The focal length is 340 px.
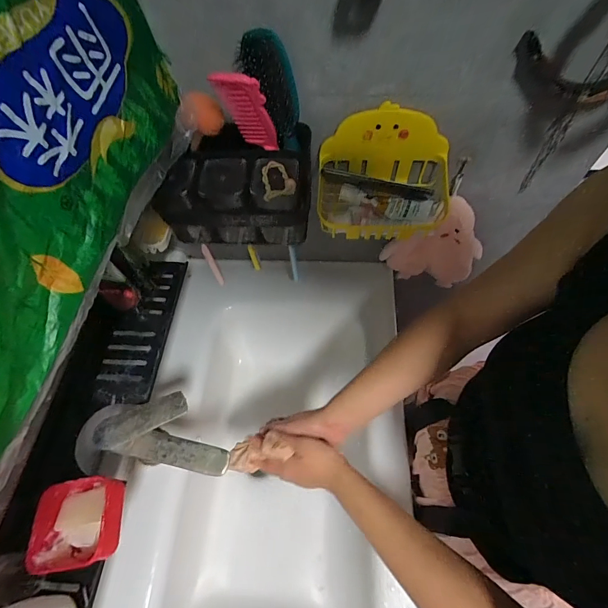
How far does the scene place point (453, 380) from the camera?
52.0 centimetres

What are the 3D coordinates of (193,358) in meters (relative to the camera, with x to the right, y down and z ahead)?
(-0.240, 0.117, 0.728)

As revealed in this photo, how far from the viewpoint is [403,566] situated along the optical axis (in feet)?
1.130

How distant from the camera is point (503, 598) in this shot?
32.6cm

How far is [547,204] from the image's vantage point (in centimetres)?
57.1

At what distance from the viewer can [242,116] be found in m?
0.406

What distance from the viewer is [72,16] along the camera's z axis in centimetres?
24.4

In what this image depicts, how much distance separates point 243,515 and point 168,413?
36.2 cm

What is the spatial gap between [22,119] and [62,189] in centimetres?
4.8

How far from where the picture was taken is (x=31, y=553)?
1.213ft

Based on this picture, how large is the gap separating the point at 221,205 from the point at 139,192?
140mm

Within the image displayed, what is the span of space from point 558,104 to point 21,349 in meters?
0.634

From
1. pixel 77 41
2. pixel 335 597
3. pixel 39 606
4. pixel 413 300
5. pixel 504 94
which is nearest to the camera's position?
pixel 77 41

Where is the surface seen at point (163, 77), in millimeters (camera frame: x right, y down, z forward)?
(-139, -224, 333)

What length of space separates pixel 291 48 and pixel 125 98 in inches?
10.62

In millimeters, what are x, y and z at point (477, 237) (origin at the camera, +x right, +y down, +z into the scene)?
(334, -128, 648)

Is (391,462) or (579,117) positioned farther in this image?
(391,462)

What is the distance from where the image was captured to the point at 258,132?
1.425 feet

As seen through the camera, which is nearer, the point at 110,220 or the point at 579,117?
the point at 110,220

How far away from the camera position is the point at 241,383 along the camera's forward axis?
749 millimetres

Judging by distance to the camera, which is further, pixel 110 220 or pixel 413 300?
pixel 413 300

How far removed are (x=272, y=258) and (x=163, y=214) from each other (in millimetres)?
305

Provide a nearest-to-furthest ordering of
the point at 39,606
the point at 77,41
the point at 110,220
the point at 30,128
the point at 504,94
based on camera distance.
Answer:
1. the point at 30,128
2. the point at 77,41
3. the point at 110,220
4. the point at 39,606
5. the point at 504,94
